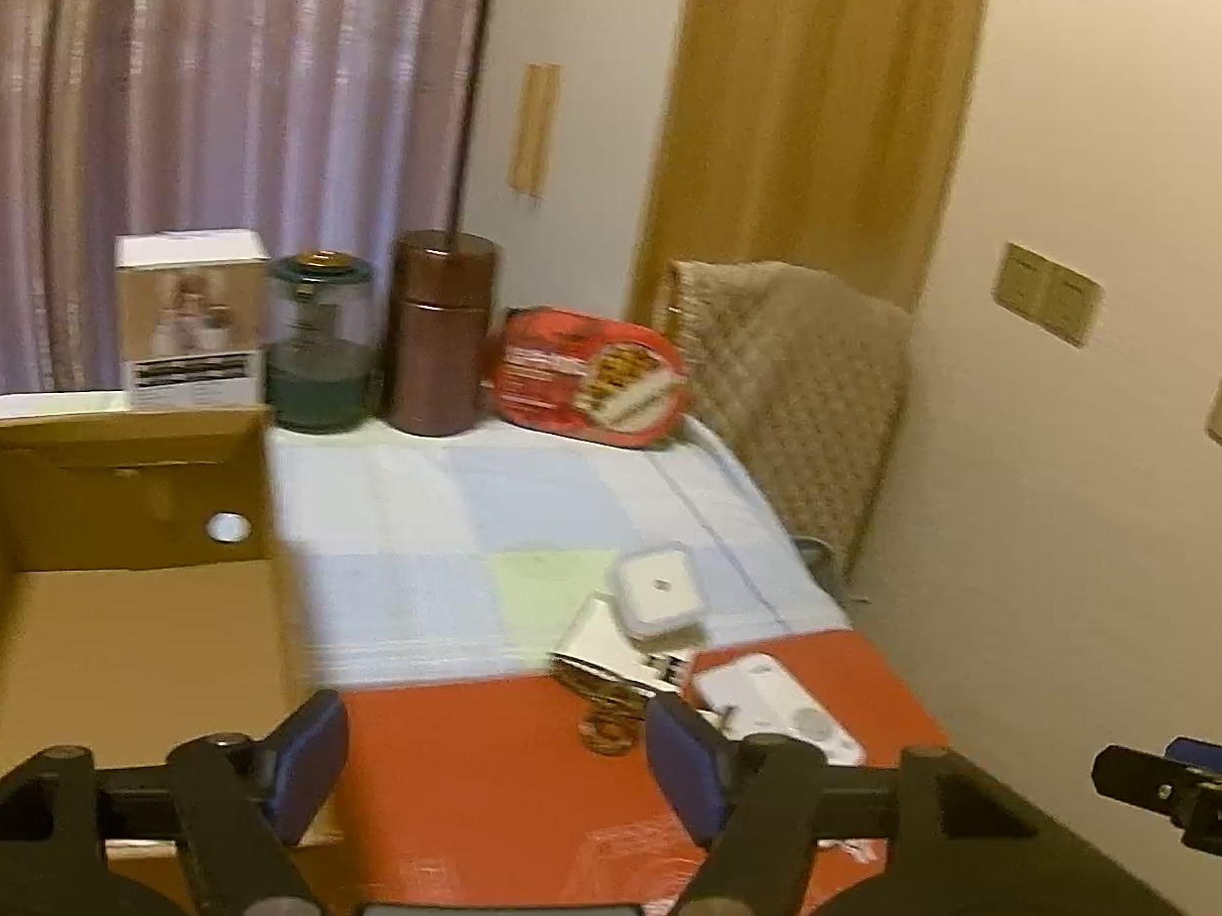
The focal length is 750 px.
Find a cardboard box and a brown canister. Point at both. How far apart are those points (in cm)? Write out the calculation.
Cardboard box: at (191, 294), depth: about 58.6 cm
Brown canister: at (445, 276), depth: about 67.1 cm
Difference in the image plane: about 21.9 cm
Depth difference = 67.1 - 58.6 = 8.5 cm
Distance = sqrt(difference in the image plane^2 + depth difference^2) = sqrt(21.9^2 + 8.5^2) = 23.5 cm
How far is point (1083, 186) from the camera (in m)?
0.67
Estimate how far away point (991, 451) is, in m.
0.88
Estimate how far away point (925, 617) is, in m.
1.01
